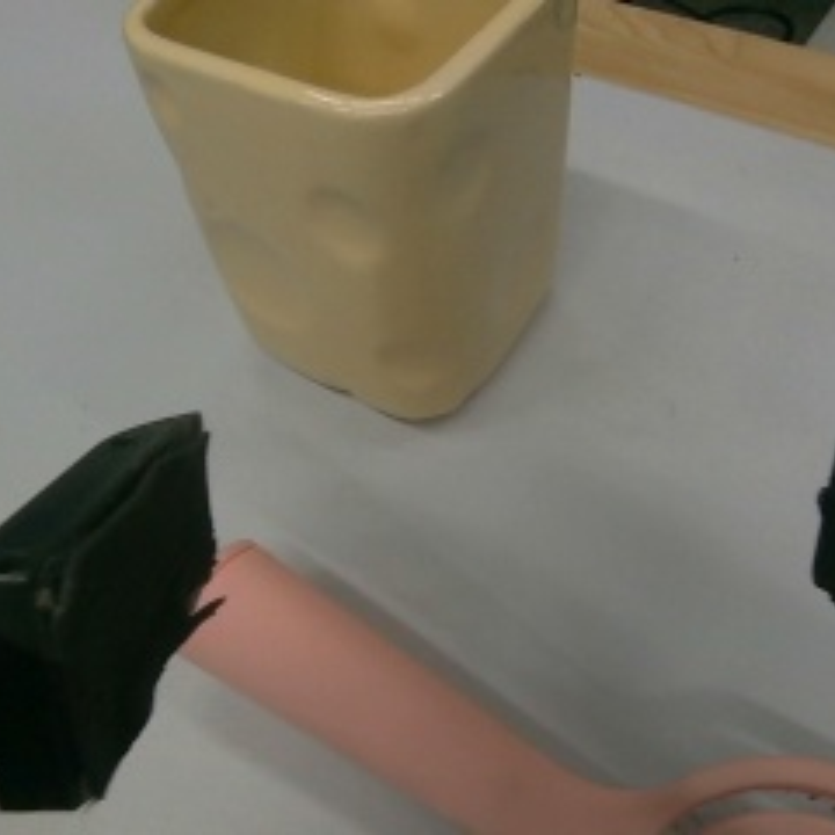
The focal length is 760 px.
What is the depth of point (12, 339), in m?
0.262
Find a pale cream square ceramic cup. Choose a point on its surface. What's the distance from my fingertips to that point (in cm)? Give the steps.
Where the fingertips would meet: at (496, 475), depth ≈ 11.2 cm
Pale cream square ceramic cup: at (360, 113), depth ≈ 13.9 cm
Forward = object depth - fingertip depth = 13.9 - 11.2 = 2.7 cm
Right of the fingertips ≈ -2.3 cm
Down from the fingertips ≈ -6.5 cm
Distance = √(forward² + right² + down²) = √(2.7² + (-2.3)² + (-6.5)²) = 7.4 cm
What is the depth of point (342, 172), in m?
0.150
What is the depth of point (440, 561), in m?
0.206
